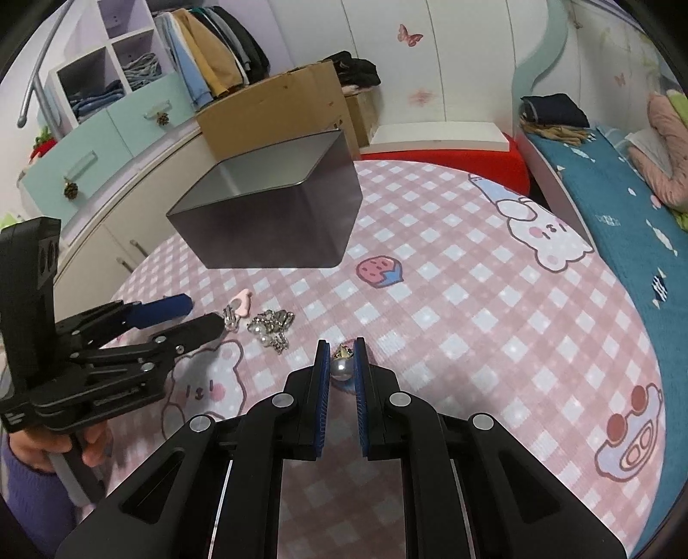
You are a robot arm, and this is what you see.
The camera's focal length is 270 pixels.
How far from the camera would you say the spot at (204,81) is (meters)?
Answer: roughly 0.722 m
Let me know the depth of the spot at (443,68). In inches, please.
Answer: roughly 35.6 in
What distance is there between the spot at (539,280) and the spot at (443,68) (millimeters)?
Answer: roughly 1376 mm
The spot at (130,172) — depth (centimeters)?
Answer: roughly 64.6 cm
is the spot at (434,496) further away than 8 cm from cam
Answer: no
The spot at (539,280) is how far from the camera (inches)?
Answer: roughly 5.2 in
